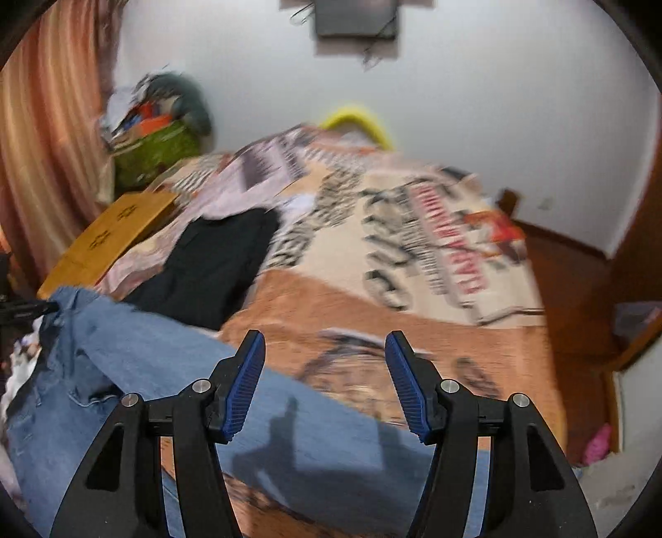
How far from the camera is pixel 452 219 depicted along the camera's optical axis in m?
0.395

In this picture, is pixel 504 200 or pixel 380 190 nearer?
pixel 380 190

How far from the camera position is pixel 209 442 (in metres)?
0.052

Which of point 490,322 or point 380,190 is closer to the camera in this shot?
point 490,322

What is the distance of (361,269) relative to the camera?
32.8 cm

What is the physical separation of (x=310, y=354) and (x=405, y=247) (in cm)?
22.3

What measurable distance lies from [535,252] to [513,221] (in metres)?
0.256

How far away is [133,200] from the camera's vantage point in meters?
0.682

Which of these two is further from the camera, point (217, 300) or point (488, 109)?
point (488, 109)

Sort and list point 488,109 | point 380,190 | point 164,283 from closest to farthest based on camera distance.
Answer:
point 164,283, point 380,190, point 488,109

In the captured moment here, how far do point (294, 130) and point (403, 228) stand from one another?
44.6 cm

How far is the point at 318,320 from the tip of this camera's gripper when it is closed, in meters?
0.137

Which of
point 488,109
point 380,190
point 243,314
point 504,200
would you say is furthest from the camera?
point 488,109

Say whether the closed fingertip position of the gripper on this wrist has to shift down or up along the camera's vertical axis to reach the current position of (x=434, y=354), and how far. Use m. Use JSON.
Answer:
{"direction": "down", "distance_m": 0.053}

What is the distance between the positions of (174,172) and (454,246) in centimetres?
102.8

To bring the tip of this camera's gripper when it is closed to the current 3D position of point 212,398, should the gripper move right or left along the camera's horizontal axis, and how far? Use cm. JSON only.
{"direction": "left", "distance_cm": 3.6}

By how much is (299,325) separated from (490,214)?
1.366 feet

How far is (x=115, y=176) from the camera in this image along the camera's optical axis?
1185 mm

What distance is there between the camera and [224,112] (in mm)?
1271

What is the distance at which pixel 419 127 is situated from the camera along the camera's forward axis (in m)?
1.113

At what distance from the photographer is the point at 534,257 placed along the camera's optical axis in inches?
44.61

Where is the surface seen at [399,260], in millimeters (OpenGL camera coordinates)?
(106, 20, -351)

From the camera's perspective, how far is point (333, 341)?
9.88 inches

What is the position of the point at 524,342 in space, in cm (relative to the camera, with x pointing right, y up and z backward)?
(24.8, -8.4, -23.7)

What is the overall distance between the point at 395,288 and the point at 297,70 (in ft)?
4.364

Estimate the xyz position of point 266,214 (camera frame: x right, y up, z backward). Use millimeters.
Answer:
(-95, 98, -400)

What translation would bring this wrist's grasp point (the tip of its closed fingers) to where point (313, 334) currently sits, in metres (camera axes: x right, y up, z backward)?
(-0.012, -0.024, -0.124)
